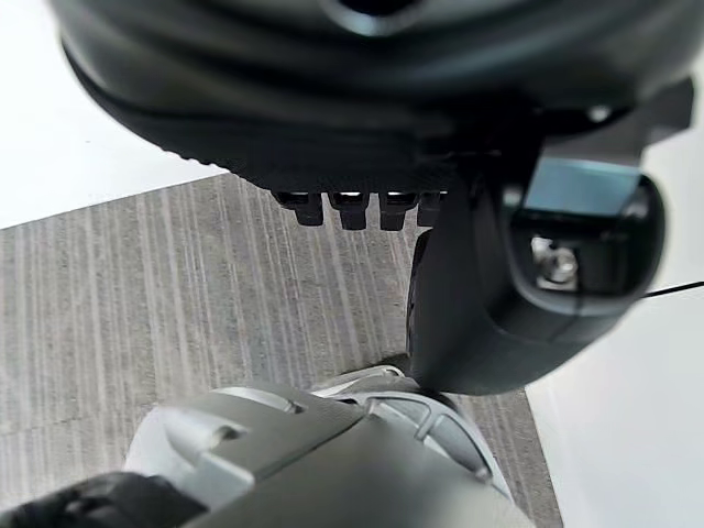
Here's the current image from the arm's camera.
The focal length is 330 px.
[request] I need to know: is point <37, 319> over 27 centimetres from the camera?
[reply] yes
[request] I need to know: is point <370, 398> over 5 centimetres from the camera?
[reply] yes
[request] I need to know: is point <108, 267> over 90 centimetres from the camera?
[reply] no
[request] I need to know: is point <384, 95> over 7 centimetres from the camera?
[reply] no
[request] I need to know: is point <378, 78> over 2.3 centimetres from the camera?
[reply] yes
[request] I need to know: is point <424, 508> over 3 centimetres from the camera?
[reply] yes
